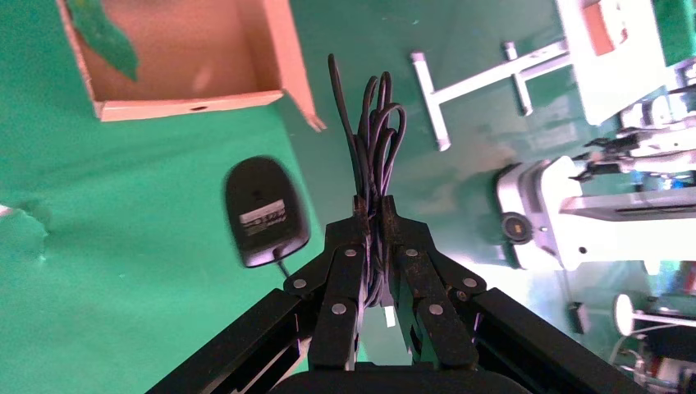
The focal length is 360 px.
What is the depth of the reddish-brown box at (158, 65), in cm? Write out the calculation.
Real size: about 22.1 cm
Edges: (77, 65), (304, 65)
Apparent size = 304 - 77 = 227 px
Depth = focal length * real size / apparent size = 360 * 22.1 / 227 = 35.0 cm
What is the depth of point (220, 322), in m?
0.370
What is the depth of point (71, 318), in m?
0.301
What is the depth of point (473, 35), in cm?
66.6
